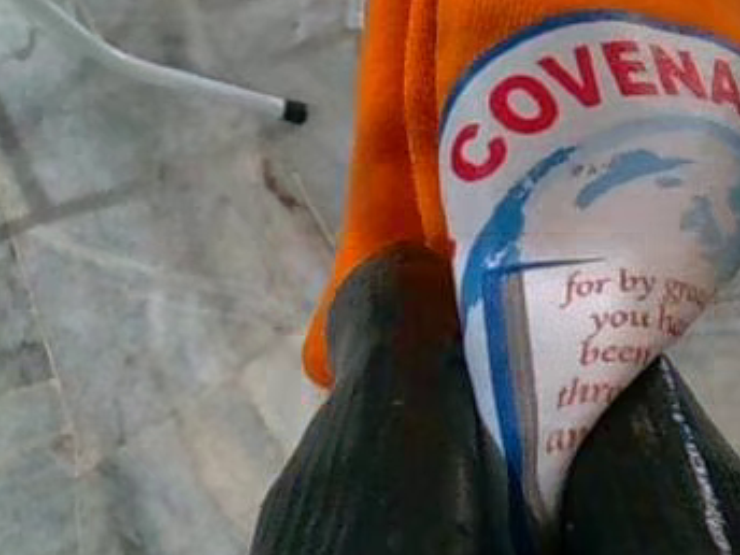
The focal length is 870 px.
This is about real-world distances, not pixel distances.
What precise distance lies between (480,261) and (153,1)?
1.195 meters

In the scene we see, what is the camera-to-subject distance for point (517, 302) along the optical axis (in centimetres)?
6.3

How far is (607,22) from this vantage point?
0.228 ft

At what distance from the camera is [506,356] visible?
6.3cm

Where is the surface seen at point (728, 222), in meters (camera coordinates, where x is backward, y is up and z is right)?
(-0.065, 0.004, 0.027)

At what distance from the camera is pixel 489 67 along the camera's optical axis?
0.072 meters

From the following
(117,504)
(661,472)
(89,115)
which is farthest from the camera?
(89,115)

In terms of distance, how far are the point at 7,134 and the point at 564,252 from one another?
108.6cm

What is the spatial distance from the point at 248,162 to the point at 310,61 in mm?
175

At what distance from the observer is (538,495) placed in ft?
0.201

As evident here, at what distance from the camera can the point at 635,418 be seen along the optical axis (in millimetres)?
61

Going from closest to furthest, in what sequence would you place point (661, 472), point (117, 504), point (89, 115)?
point (661, 472) → point (117, 504) → point (89, 115)

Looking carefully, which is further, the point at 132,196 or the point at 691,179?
the point at 132,196

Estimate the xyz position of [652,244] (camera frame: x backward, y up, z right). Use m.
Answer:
(-0.062, 0.002, 0.020)

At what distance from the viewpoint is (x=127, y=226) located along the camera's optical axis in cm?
96.4

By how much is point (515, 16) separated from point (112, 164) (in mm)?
990

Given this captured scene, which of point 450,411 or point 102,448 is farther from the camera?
point 102,448

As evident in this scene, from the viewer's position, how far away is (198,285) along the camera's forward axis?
92.0cm

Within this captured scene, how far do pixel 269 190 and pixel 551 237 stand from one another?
935mm

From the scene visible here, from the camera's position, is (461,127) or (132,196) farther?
(132,196)

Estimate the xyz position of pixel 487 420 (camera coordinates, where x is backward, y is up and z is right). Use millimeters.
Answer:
(-63, -10, 8)

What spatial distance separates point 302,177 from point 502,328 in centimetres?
94.2

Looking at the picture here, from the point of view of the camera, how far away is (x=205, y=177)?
0.996 meters
